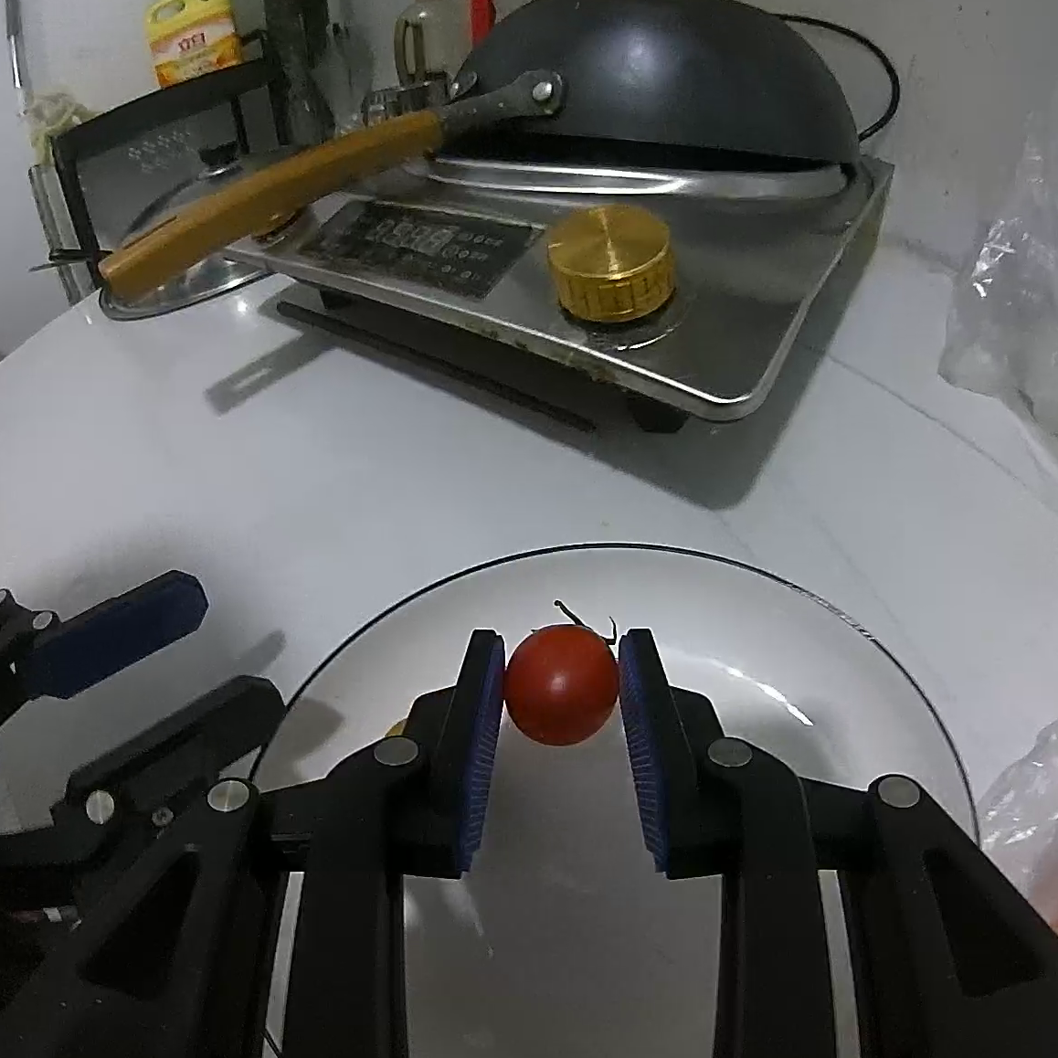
[INFO] the induction cooker @ (568, 293) depth value: 0.16 m
[INFO] the upturned black wok @ (660, 83) depth value: 0.23 m
[INFO] the gold knob @ (611, 263) depth value: 0.15 m
[INFO] the small red tomato @ (564, 683) depth value: 0.11 m
[INFO] the white plate @ (861, 677) depth value: 0.13 m
